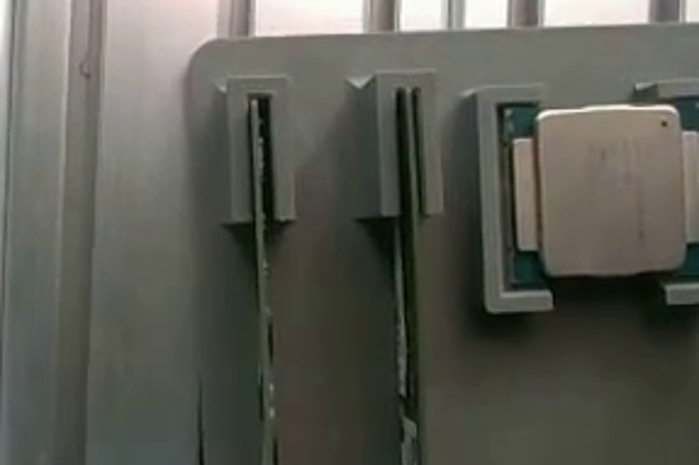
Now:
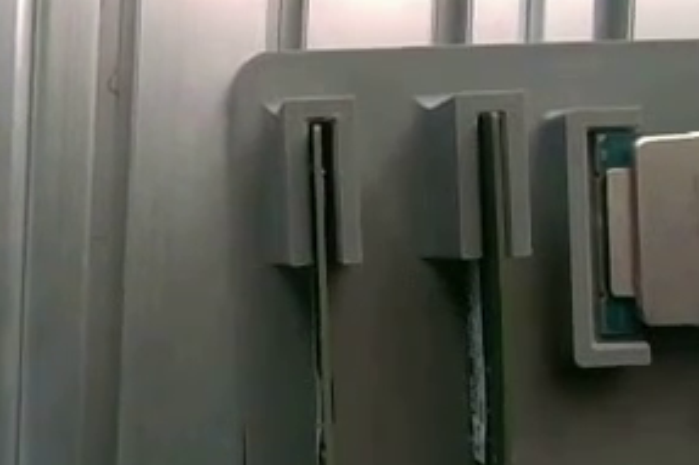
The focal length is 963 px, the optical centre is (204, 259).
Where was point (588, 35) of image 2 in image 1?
[502, 22]
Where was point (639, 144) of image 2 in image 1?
[541, 118]
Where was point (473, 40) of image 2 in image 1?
[401, 27]
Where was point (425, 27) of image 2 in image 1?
[359, 16]
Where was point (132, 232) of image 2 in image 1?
[100, 197]
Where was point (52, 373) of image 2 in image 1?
[30, 322]
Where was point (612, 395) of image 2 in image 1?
[523, 339]
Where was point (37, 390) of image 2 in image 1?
[17, 337]
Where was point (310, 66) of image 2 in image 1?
[254, 50]
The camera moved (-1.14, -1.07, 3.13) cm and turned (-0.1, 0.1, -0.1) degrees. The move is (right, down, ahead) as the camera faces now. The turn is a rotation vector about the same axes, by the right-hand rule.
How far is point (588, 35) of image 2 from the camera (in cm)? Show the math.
In image 1: (502, 22)
Lens distortion: small
With the camera's turn undone = (502, 22) rotated by (0.1, -0.1, 0.1) degrees = (501, 21)
Disparity in x = 501 − 588 = -87 px
Pixels from centre = 501 − 204 = 297 px
Depth = (focal length × move right − pixels from centre × move ahead) / disparity = (963 × (-1.14) − 297 × 3.13) / (-87) = (-1097.82 − 929.61) / (-87) = -2027.43 / (-87) = 23.3 cm
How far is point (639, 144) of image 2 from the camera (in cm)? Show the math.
In image 1: (541, 118)
Lens distortion: small
With the camera's turn undone = (541, 118) rotated by (0.1, -0.1, 0.1) degrees = (539, 117)
Disparity in x = 539 − 639 = -100 px
Pixels from centre = 539 − 204 = 335 px
Depth = (focal length × move right − pixels from centre × move ahead) / disparity = (963 × (-1.14) − 335 × 3.13) / (-100) = (-1097.82 − 1048.55) / (-100) = -2146.37 / (-100) = 21.5 cm
